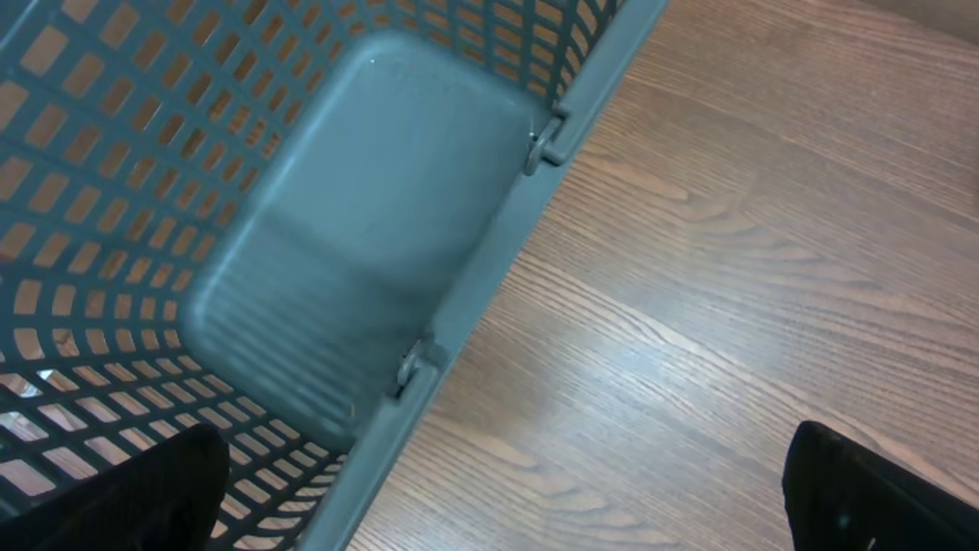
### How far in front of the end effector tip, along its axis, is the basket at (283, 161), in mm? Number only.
400

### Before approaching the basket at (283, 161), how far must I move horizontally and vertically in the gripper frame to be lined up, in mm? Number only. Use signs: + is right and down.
-199, 36

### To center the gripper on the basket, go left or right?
left

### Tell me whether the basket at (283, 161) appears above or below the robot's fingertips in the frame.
above

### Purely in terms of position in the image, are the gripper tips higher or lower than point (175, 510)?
higher

